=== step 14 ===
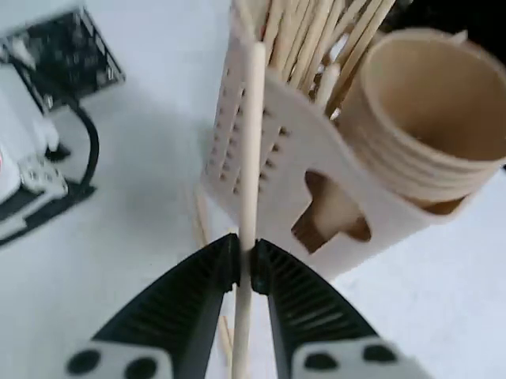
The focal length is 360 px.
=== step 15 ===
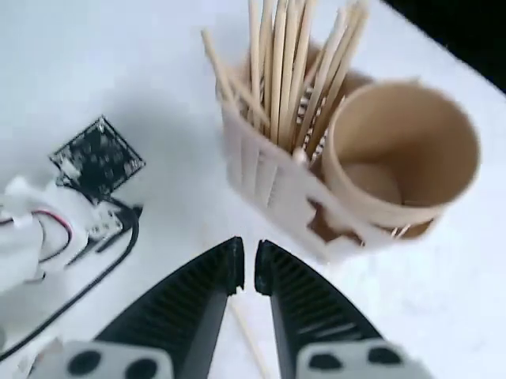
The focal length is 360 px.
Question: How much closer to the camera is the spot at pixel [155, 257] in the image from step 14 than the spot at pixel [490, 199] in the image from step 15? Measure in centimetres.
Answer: 8.5 cm

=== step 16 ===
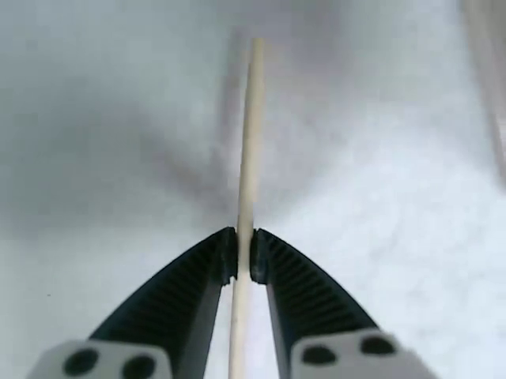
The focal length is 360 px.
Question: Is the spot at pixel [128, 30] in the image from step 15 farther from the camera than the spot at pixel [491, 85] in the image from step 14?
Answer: yes

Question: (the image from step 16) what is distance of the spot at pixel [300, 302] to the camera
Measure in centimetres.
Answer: approximately 9.8 cm

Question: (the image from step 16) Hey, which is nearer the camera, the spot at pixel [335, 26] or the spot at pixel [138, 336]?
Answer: the spot at pixel [138, 336]

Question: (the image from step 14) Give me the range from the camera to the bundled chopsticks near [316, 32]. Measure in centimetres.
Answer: approximately 19.6 cm

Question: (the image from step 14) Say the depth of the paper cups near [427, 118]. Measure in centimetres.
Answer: approximately 20.4 cm

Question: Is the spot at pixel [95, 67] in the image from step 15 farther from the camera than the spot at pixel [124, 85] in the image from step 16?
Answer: yes

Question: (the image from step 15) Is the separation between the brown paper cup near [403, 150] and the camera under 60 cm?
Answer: yes

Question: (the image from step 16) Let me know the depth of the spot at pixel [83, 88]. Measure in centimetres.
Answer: approximately 14.5 cm

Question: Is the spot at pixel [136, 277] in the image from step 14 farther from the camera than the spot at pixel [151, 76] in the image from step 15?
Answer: no

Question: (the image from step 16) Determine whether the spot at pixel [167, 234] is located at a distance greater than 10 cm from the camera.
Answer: yes

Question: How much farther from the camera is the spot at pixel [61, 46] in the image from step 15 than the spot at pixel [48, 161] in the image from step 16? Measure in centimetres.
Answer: 25.9 cm

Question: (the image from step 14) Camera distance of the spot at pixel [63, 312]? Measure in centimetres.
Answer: approximately 26.4 cm

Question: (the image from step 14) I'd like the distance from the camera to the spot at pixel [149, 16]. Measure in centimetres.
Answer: approximately 40.3 cm

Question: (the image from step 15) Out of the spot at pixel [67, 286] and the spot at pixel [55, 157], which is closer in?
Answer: the spot at pixel [55, 157]

